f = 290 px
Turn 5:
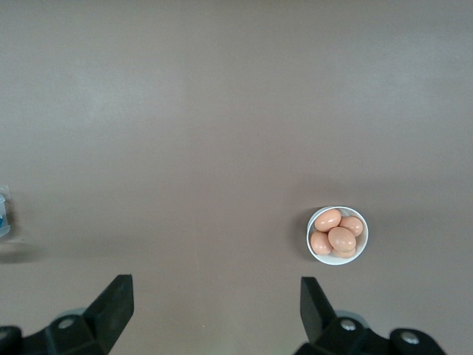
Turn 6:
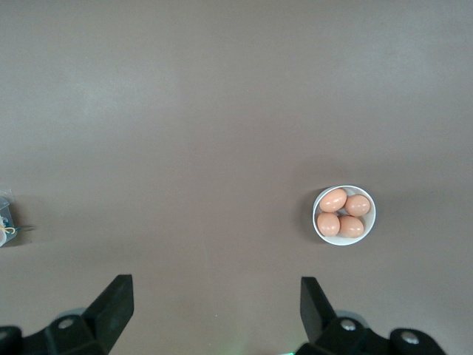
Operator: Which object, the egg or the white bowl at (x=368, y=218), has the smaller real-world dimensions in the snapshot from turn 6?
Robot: egg
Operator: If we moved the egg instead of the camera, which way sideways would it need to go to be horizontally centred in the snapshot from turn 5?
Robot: left
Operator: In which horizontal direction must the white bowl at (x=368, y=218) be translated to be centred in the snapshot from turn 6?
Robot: left
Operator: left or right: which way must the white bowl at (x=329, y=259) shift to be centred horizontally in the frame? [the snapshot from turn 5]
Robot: left
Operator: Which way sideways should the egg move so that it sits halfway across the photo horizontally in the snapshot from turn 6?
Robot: left
